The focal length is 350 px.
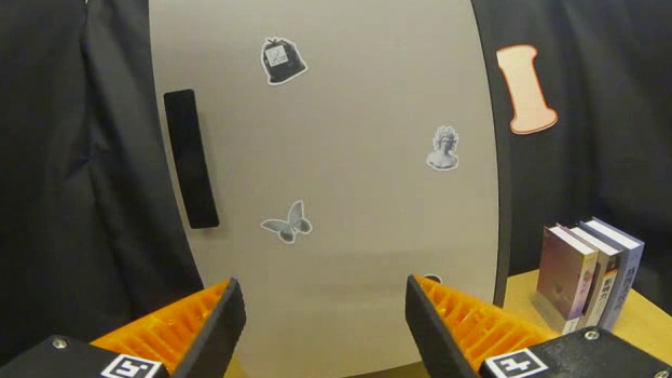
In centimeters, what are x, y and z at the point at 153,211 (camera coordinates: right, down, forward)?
(-51.9, 9.0, 92.4)

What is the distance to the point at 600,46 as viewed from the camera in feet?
2.558

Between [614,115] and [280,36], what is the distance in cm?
104.2

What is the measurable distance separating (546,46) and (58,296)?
1653 millimetres

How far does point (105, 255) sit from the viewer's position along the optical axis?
35.66 inches

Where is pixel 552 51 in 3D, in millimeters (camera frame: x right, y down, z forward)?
(678, -453, 864)

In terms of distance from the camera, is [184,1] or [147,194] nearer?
[184,1]

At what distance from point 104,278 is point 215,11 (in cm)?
100.1

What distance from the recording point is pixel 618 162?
82.7cm

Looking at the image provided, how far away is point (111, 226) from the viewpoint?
908mm

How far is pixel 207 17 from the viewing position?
269 mm

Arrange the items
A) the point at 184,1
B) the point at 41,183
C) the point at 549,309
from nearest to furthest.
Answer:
the point at 184,1 < the point at 549,309 < the point at 41,183

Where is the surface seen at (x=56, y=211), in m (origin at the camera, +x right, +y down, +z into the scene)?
(-0.782, 0.113, 0.775)

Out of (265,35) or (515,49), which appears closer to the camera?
(265,35)

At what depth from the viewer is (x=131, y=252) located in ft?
3.022

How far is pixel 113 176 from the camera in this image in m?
0.902

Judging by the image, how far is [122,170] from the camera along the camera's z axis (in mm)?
907

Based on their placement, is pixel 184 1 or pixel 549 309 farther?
pixel 549 309

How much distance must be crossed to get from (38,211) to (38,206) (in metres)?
0.014

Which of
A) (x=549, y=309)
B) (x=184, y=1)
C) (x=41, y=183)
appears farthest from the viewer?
(x=41, y=183)

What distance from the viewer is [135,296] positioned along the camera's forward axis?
3.100 ft

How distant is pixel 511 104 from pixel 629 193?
51.0 cm

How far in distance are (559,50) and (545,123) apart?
10.93 inches
